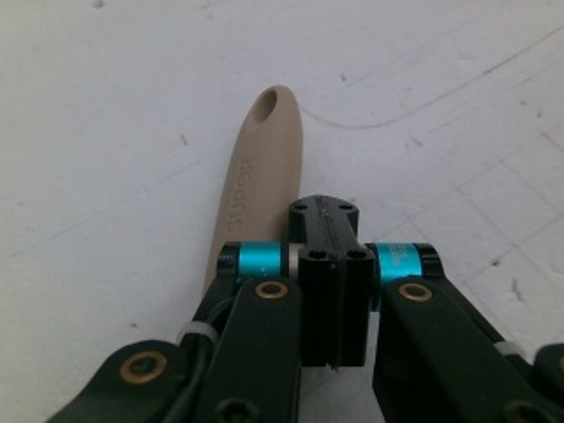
Query: Find which of point (429, 104) and point (85, 57) lies farther from the camera.
Result: point (85, 57)
Query: Quick one: depth of point (251, 50) (cm)? Leave out the unit.
Result: 16.1
Query: whether point (520, 62) is farther from the viewer than point (41, 321)
True or false?
Result: true
Query: How far is point (446, 94) from where the picture was taken (cm)? Leave out the unit.
Result: 14.2
Query: Under 5 centimeters from the camera, point (466, 254)? True or false?
Result: false
Query: Taking depth into account, what's the distance between point (466, 254) and point (520, 62) (cm)? Leave out the unit.
Result: 8.8
